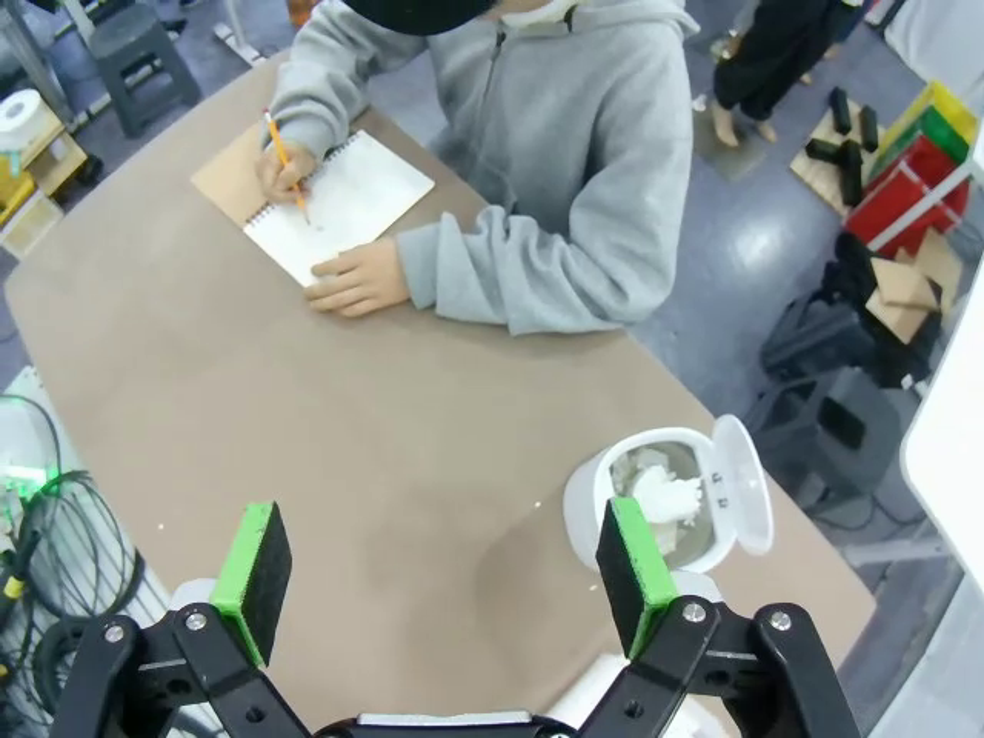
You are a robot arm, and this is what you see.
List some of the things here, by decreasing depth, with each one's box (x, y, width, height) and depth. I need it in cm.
- brown cardboard piece: [915, 229, 47, 85]; 143.2 cm
- gray stool: [761, 297, 115, 83]; 139.7 cm
- gray stool: [89, 3, 112, 135]; 134.7 cm
- brown cardboard piece: [872, 258, 66, 53]; 119.4 cm
- gray stool: [747, 367, 156, 147]; 117.7 cm
- brown cardboard piece: [866, 289, 63, 55]; 115.9 cm
- spiral notebook: [243, 131, 192, 155]; 67.1 cm
- brown cardboard piece: [192, 123, 74, 105]; 66.2 cm
- brown cardboard piece: [8, 60, 865, 669]; 58.4 cm
- white trash bin: [563, 415, 212, 158]; 42.9 cm

